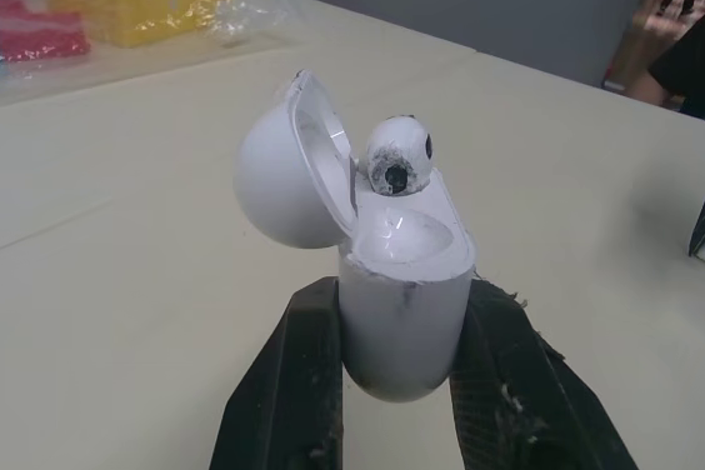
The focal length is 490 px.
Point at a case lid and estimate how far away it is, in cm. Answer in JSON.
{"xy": [295, 168], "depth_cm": 6.5}
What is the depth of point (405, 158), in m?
0.076
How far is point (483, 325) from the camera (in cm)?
7.1
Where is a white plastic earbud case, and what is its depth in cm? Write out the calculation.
Pixel: (406, 249)
Edges: (282, 101), (452, 361)
Apparent size = sqrt((452 - 282)^2 + (361 - 101)^2) = 311 px
True size ≈ 4.8 cm
Distance = focal length * true size / apparent size = 490 * 4.8 / 311 = 7.6 cm
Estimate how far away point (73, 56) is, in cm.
42.1
